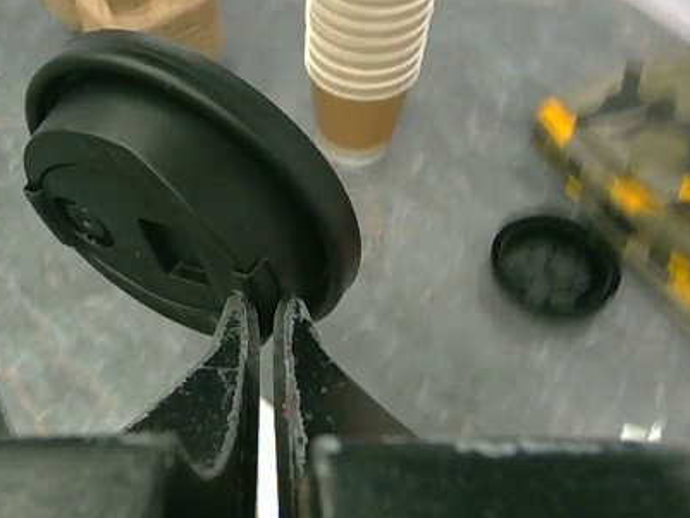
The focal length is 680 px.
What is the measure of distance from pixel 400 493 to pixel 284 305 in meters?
0.10

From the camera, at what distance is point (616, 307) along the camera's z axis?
0.51 meters

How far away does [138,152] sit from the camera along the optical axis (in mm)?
125

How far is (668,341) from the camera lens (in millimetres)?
500

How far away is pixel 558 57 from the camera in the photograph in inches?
26.01

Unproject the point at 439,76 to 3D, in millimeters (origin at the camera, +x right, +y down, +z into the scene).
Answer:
(89, -173, 639)

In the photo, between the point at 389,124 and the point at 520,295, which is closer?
the point at 520,295

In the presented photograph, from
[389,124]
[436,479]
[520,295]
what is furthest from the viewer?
[389,124]

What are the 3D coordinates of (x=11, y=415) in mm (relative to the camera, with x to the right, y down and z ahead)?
(-224, 105, 436)

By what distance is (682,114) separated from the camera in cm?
56.9

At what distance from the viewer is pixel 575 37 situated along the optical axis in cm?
68.0

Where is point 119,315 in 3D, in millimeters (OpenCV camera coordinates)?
(-165, 42, 482)

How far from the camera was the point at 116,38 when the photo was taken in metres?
0.13

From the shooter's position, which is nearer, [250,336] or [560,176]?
[250,336]

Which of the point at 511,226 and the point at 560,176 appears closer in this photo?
the point at 511,226

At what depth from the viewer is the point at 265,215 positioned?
13.2cm

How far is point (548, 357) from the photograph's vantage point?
0.49 metres

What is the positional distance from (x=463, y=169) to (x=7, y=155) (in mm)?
394

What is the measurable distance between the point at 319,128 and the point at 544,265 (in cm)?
21.2

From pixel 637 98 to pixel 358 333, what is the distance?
1.015 ft

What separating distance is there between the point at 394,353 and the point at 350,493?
0.45 metres

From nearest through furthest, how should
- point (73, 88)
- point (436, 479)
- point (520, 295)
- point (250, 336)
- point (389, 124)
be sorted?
point (436, 479), point (250, 336), point (73, 88), point (520, 295), point (389, 124)

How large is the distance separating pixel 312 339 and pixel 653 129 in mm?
521
